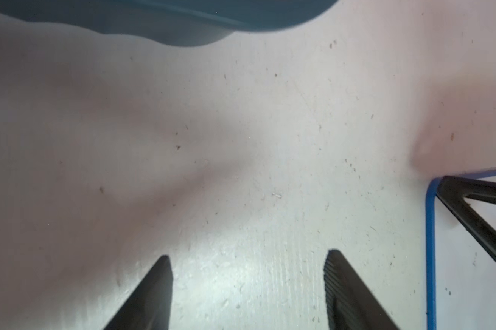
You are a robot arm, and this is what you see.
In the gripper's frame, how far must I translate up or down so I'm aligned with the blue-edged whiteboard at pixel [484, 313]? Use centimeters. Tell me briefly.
It's 20.9 cm down.
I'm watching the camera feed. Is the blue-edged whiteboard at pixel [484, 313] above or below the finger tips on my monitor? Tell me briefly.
The blue-edged whiteboard at pixel [484, 313] appears below the finger tips in the frame.
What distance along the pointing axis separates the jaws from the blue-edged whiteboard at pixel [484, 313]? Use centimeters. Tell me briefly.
10.0 cm in the pointing direction.
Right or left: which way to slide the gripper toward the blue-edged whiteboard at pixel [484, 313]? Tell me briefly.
It's right for the blue-edged whiteboard at pixel [484, 313].
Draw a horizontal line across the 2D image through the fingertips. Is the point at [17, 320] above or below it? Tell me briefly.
The point at [17, 320] appears below the fingertips in the 2D image.
